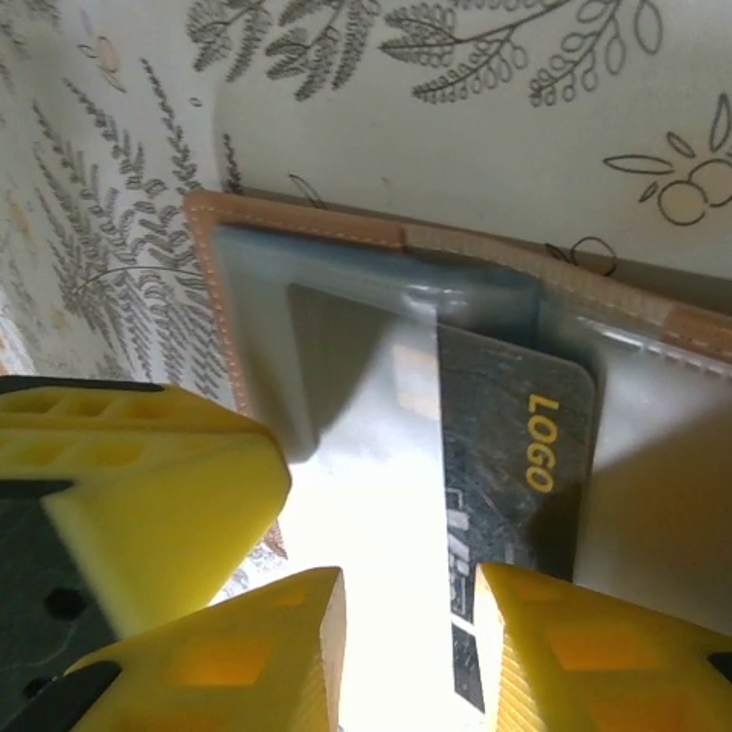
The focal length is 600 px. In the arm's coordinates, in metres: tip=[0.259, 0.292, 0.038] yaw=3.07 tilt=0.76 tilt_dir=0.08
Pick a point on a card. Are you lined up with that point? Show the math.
Card: pixel (514, 443)
Going straight down, the gripper lands at: (482, 527)
Gap right in the picture ≈ 0.004 m
Gap up in the picture ≈ 0.022 m
Picture right, in the arm's axes = (cos(yaw), sin(yaw)) = (cos(3.07), sin(3.07)) = (-0.997, 0.072)
Picture up, in the arm's axes = (-sin(yaw), cos(yaw)) = (-0.072, -0.997)
Move = gap right × picture right + gap up × picture up = 0.004 × (-0.997, 0.072) + 0.022 × (-0.072, -0.997) = (-0.006, -0.022) m
Goal = tip + move = (0.259, 0.292) + (-0.006, -0.022) = (0.253, 0.270) m
Distance to move = √((-0.006)² + (-0.022)²) = 0.023 m
Lined up (within 0.02 m)? 0.023 ≥ 0.02, so no
